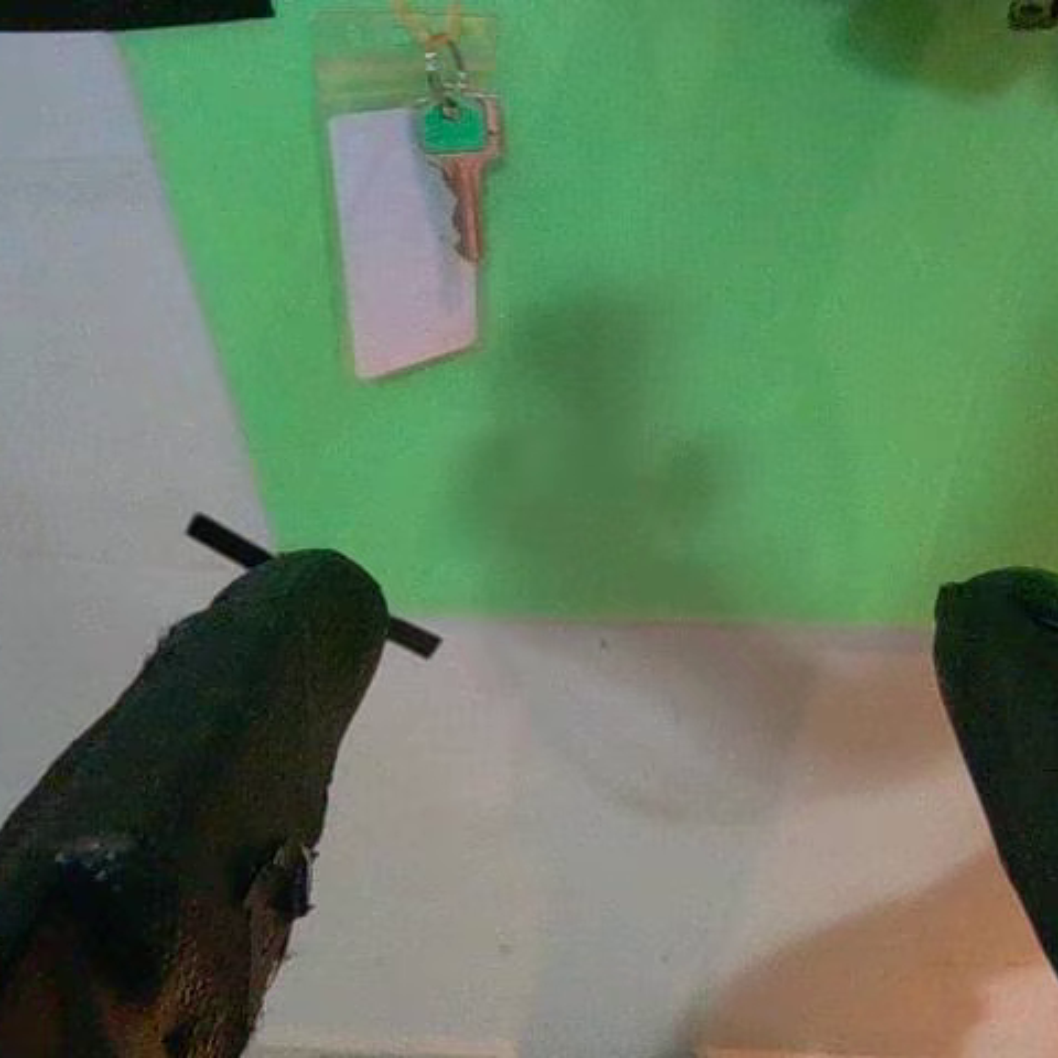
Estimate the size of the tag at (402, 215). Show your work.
True size ≈ 7.7 cm
Edge pixels: (391, 111), (419, 363)
Size in pixels = √((419 − 391)² + (363 − 111)²) = 254 px
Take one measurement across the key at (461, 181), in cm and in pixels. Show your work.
True size ≈ 4.6 cm
Edge pixels: (461, 98), (461, 254)
Size in pixels = 254 − 98 = 156 px
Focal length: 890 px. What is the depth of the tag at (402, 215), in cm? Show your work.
Depth = focal length × true size ÷ size in pixels = 890 × 7.7 ÷ 254 = 27.0 cm
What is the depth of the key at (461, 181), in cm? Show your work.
Depth = focal length × true size ÷ size in pixels = 890 × 4.6 ÷ 156 = 26.2 cm
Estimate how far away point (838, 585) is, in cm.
40.1
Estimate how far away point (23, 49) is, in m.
0.28
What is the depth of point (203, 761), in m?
0.06
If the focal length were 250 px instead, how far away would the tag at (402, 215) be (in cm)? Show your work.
Depth = focal length × true size ÷ size in pixels = 250 × 7.7 ÷ 254 = 7.6 cm
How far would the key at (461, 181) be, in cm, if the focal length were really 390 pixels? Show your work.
Depth = focal length × true size ÷ size in pixels = 390 × 4.6 ÷ 156 = 11.5 cm
